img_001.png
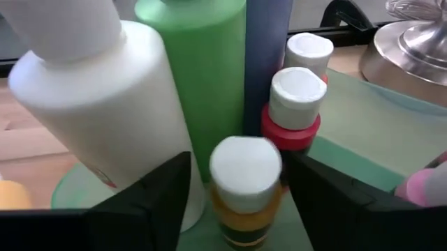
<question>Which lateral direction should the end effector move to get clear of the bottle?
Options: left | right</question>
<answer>right</answer>
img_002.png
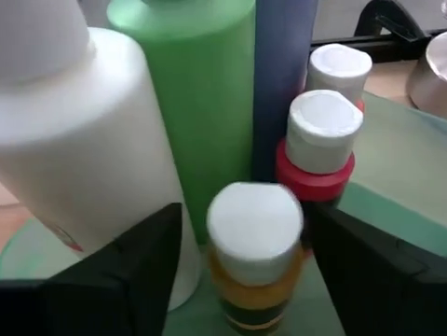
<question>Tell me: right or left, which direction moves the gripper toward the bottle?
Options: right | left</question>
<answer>left</answer>
